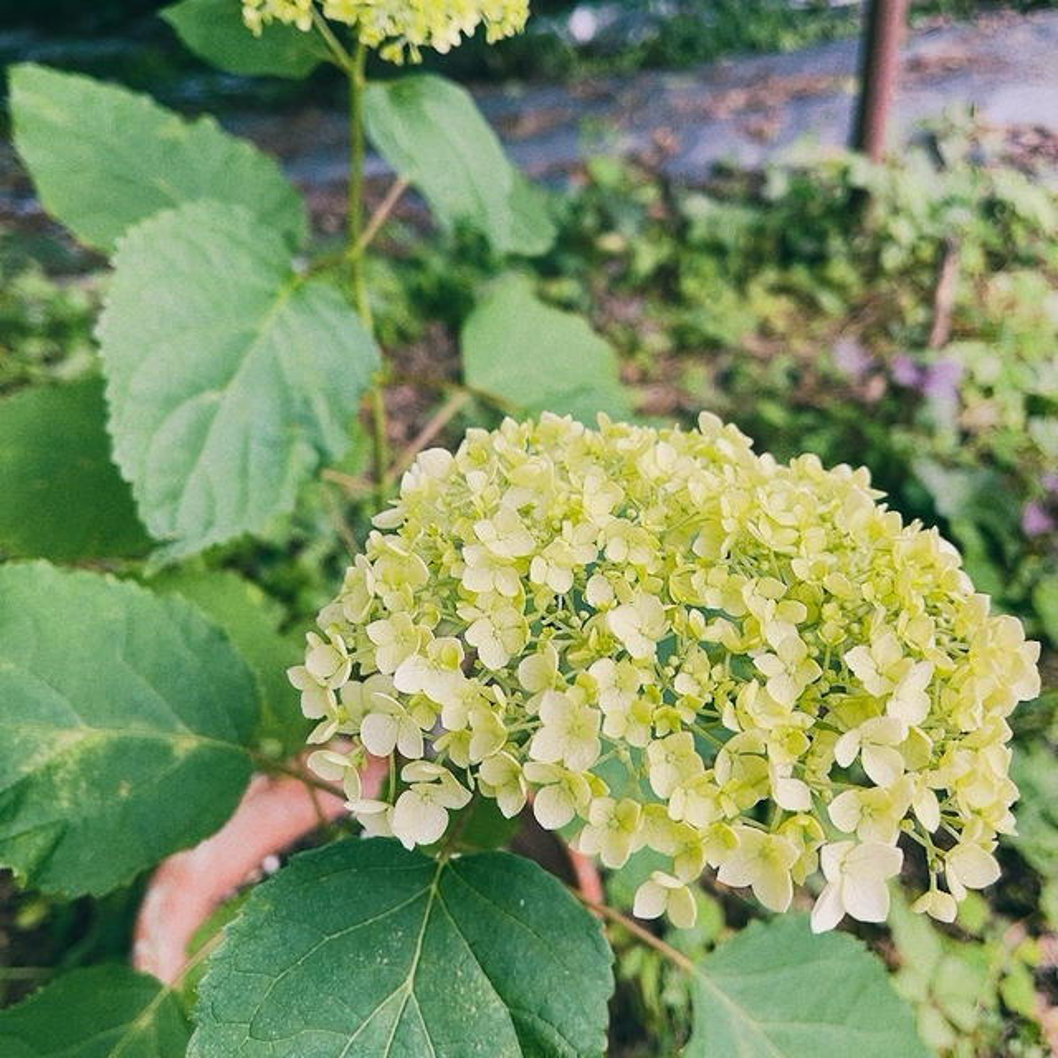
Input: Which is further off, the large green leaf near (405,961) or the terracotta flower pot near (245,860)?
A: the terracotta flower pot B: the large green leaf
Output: A
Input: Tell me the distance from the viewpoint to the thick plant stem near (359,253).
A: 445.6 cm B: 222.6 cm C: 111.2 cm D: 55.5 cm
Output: D
